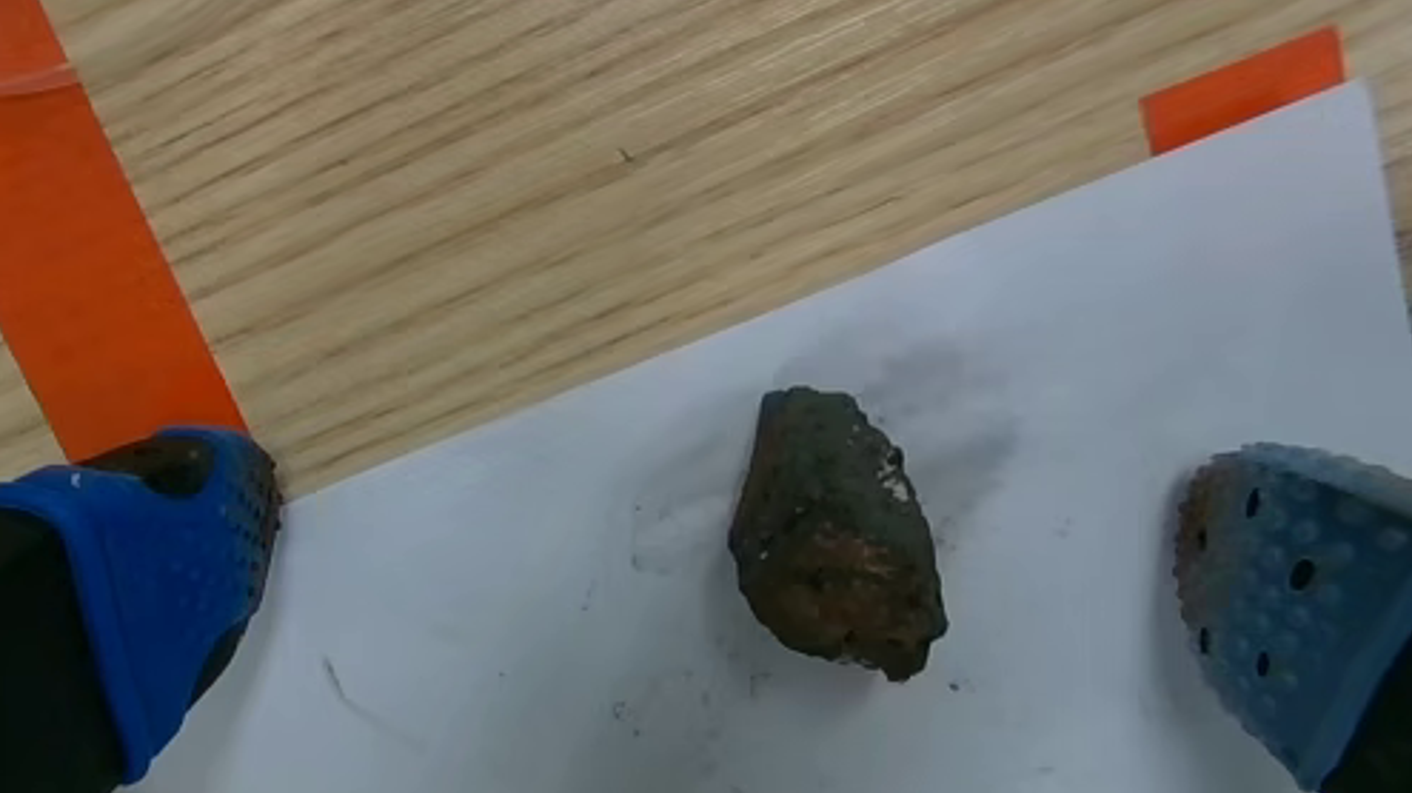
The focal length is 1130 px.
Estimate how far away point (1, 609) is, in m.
0.079
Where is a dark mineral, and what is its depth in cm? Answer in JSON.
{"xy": [834, 534], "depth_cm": 10.4}
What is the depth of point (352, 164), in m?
0.116
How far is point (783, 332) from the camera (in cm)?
11.8
